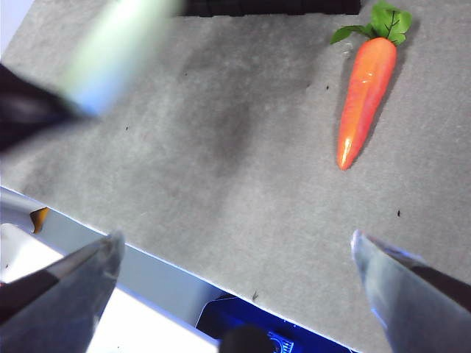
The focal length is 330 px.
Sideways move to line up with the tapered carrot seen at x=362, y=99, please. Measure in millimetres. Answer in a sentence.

The left/right displacement of the tapered carrot seen at x=362, y=99 relative to the tool tip is 122 millimetres to the right.

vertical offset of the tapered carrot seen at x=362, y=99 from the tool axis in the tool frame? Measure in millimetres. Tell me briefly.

Move the gripper 23 millimetres up.

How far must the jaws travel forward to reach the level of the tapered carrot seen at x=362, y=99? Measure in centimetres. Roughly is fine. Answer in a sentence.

Ignoring sideways offset, the tapered carrot seen at x=362, y=99 is ahead of the fingertips along the tool axis by 22 centimetres.

